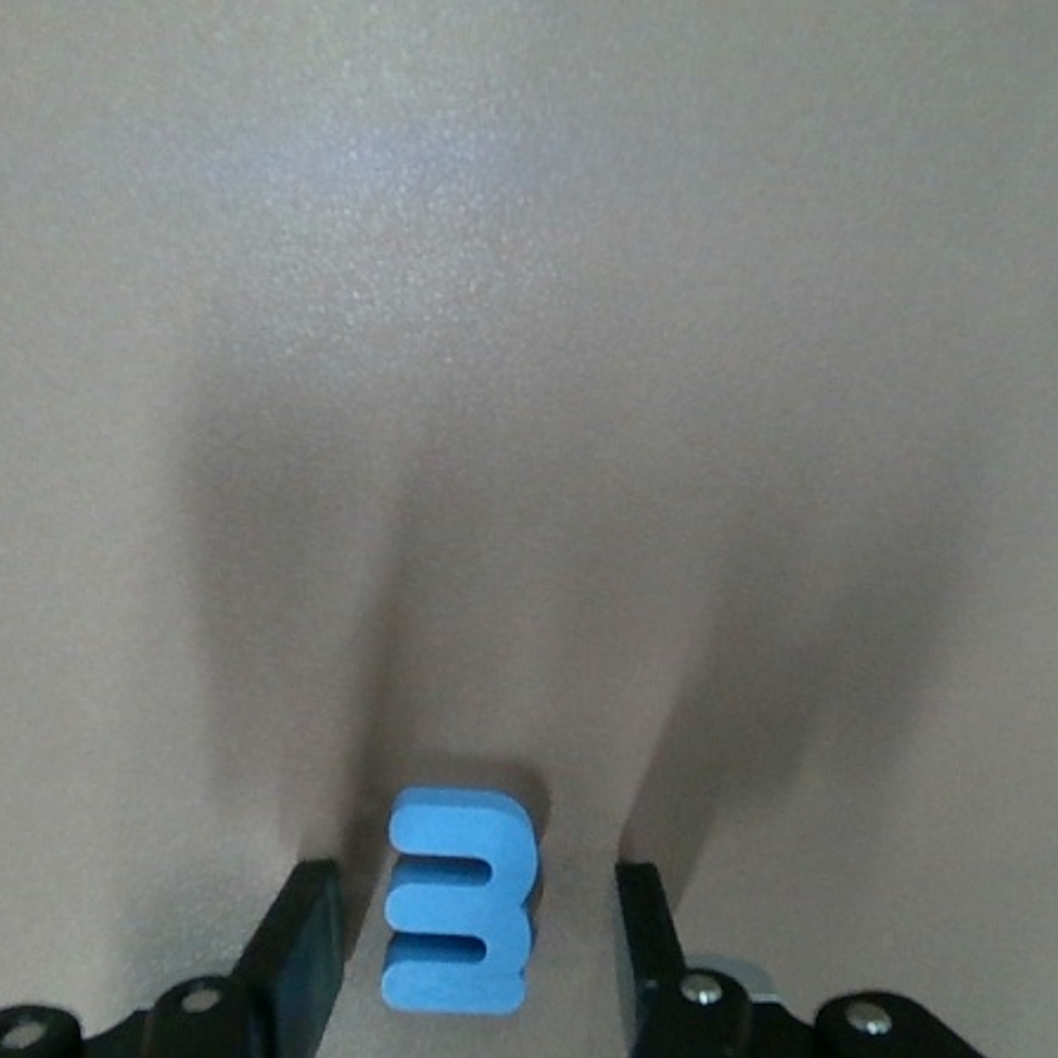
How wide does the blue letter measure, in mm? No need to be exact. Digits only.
23
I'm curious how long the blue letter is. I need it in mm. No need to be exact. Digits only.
38
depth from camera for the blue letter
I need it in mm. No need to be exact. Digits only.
156
